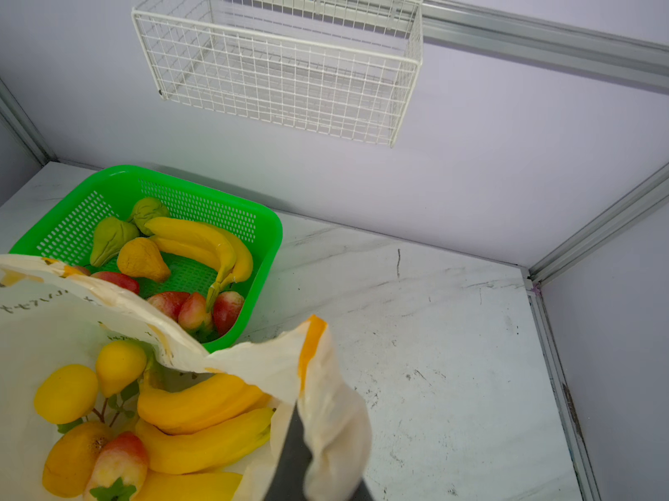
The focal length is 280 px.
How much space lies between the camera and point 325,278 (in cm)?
56.4

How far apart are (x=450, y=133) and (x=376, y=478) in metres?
0.50

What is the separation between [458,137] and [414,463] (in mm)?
473

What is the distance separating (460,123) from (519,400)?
44.2 centimetres

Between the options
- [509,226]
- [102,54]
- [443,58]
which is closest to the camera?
[443,58]

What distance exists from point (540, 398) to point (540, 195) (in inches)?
13.00

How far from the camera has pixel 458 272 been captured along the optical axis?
0.63m

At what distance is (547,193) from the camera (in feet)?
1.73

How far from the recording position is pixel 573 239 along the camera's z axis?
1.949ft

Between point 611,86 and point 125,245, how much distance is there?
0.74m

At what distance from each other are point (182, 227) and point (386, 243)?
41.6cm

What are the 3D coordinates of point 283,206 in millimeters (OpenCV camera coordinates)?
(-121, -96, 642)

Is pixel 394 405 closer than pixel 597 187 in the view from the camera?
Yes

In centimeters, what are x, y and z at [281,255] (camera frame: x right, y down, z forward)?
(-11.2, 0.9, 57.2)

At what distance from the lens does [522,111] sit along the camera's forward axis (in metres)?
0.43

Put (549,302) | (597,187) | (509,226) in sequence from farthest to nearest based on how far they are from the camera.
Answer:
(549,302)
(509,226)
(597,187)

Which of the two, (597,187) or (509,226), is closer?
(597,187)

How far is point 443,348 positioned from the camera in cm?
53.1

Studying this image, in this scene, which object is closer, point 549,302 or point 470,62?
point 470,62

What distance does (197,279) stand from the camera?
0.51 meters

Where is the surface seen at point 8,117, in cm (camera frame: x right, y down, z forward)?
(-67.5, -25.8, 52.3)

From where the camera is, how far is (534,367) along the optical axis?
543mm

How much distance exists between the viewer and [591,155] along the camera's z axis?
46.6 centimetres
